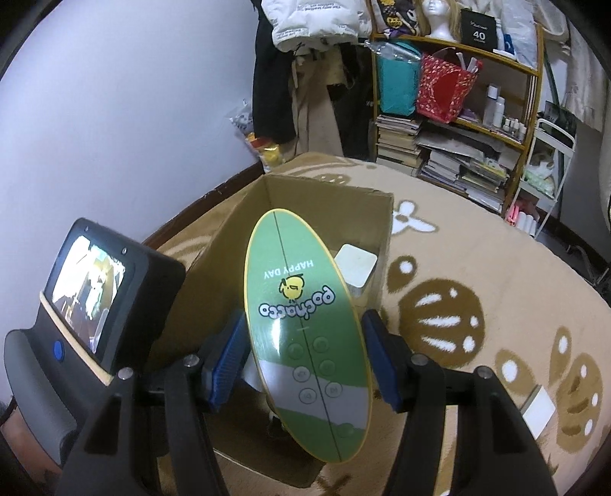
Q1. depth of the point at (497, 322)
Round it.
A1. Somewhere near 21 cm.

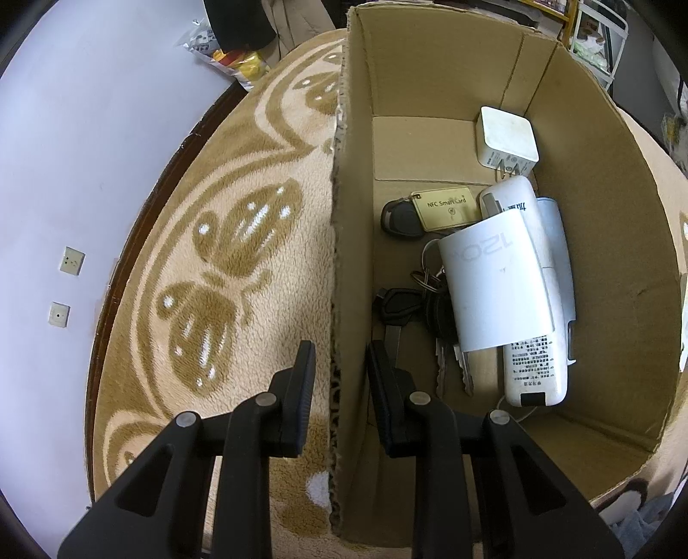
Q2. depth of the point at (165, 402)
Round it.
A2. Somewhere near 19 cm.

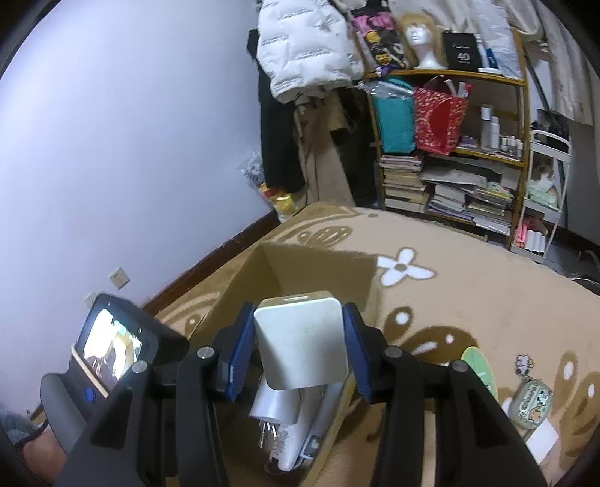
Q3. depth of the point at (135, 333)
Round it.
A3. Somewhere near 10 cm.

